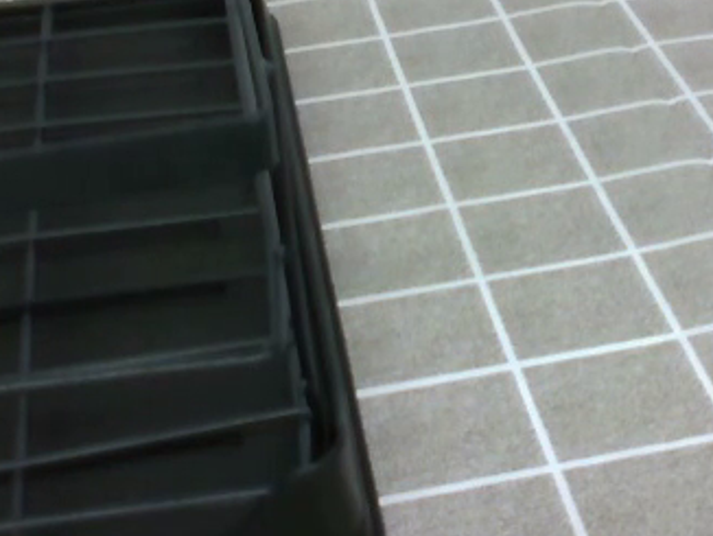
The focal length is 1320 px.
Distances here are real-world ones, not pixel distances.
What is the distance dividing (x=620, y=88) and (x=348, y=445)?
0.590ft

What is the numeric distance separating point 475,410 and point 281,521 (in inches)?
2.50

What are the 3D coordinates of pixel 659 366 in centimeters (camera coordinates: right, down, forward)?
(6.8, 2.2, 29.5)

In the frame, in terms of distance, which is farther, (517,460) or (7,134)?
(7,134)

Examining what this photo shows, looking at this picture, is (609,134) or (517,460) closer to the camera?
(517,460)

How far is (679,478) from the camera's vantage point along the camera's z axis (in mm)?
270

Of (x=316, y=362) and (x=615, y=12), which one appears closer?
(x=316, y=362)

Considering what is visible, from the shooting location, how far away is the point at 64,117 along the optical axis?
39.0 centimetres

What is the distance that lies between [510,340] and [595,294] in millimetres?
26

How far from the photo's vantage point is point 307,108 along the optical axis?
1.280 ft

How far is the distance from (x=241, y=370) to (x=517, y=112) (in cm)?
13.4

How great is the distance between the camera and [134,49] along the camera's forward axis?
1.343ft

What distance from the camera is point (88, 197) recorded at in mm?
202

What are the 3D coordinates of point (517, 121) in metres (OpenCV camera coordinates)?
(0.046, -0.042, 0.376)

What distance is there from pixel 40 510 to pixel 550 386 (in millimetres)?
111

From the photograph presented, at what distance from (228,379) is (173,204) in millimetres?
71

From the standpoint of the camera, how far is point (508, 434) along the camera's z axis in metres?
0.283

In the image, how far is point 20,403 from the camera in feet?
0.938

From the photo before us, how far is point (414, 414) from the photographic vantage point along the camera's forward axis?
29.0cm

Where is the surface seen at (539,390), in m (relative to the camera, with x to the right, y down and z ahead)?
(0.041, 0.027, 0.293)

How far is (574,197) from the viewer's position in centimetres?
34.6
